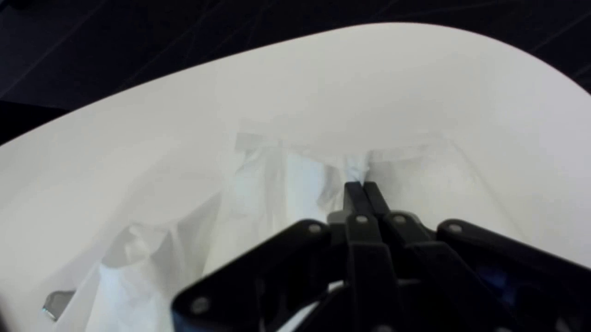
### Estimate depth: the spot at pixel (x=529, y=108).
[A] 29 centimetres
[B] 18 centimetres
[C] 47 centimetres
B

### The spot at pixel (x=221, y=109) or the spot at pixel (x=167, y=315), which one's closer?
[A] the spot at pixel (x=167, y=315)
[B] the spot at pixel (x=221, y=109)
A

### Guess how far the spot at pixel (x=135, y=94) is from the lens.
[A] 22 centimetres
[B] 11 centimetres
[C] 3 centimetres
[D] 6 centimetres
A

